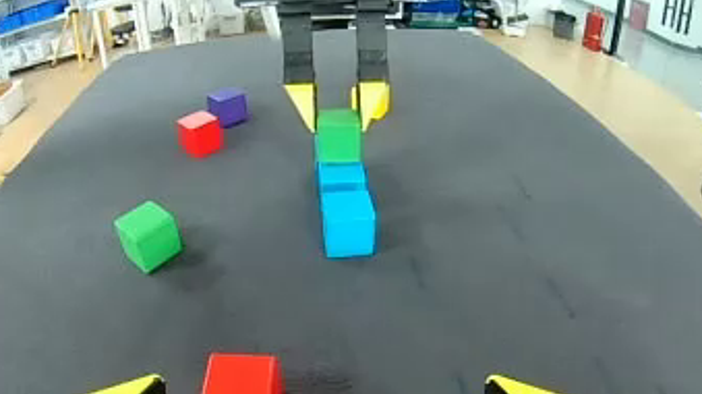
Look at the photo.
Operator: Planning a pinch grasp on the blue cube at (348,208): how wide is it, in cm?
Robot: 3.2cm
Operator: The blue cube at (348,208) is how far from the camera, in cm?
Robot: 26.6cm
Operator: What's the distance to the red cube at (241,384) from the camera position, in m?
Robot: 0.170m
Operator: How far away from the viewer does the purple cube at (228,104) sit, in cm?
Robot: 41.5cm
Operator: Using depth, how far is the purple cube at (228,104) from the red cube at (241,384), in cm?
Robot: 31.7cm
